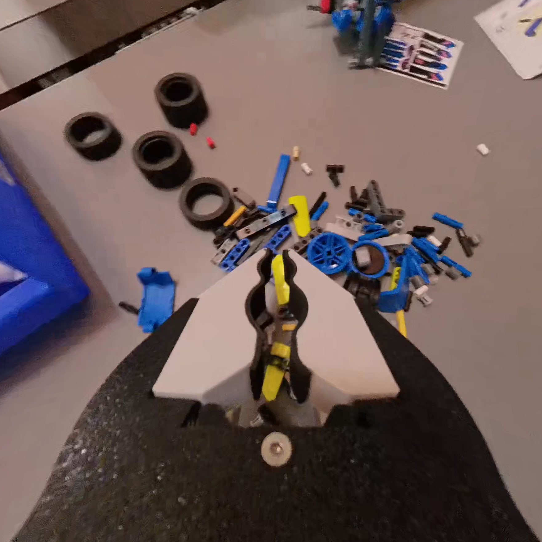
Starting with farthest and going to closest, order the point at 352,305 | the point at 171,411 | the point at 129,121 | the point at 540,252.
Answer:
the point at 129,121 → the point at 540,252 → the point at 352,305 → the point at 171,411

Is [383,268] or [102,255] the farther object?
[102,255]

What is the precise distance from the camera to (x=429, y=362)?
0.070m

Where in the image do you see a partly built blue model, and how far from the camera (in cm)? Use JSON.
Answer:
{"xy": [364, 19], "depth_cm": 24.3}

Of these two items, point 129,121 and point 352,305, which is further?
point 129,121

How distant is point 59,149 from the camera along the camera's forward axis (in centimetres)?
24.3

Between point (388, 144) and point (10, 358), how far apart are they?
1.163 ft

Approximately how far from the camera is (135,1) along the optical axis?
31.0cm

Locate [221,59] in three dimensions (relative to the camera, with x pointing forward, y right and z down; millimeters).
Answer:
(277, -52, -226)

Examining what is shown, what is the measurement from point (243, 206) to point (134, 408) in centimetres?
17.7

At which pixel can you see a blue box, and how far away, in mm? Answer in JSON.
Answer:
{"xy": [23, 267], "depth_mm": 133}

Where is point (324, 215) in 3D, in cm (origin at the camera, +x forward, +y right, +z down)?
(21.5, 4.7, -4.7)

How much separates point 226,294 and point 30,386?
18.4 cm

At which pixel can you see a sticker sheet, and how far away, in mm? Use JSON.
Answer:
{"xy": [418, 55], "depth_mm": 272}

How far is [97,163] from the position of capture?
237mm

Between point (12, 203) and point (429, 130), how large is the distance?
1.155ft

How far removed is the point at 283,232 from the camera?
20.4 centimetres

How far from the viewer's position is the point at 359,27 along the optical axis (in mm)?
251

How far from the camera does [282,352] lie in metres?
0.172

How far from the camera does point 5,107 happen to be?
0.273 meters
